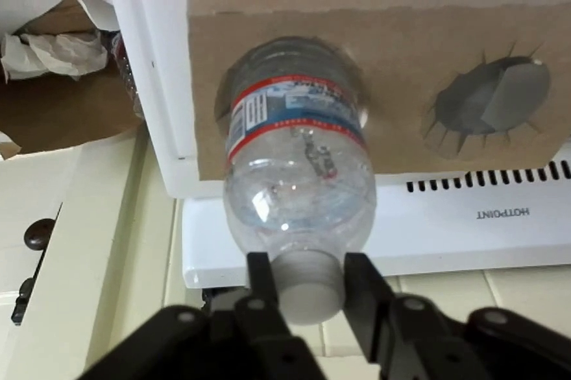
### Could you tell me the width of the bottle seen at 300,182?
Roughly 0.060 m

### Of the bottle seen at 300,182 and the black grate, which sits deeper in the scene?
The black grate

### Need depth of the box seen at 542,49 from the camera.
Roughly 0.218 m

